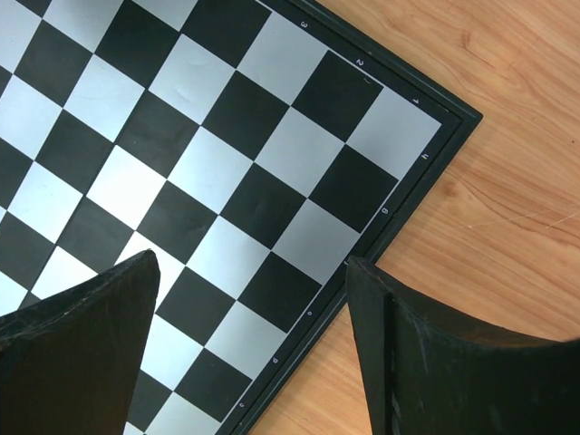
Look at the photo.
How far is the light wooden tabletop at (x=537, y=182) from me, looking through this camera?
Estimated at 22.9cm.

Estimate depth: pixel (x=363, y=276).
Around 12.1cm.

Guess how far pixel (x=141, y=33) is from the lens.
It's 20.6cm away.

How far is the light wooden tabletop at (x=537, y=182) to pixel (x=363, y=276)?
About 16.5cm, straight-line.

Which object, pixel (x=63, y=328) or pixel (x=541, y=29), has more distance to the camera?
Farther: pixel (x=541, y=29)

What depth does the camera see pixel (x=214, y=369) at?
Roughly 22.9cm from the viewpoint.

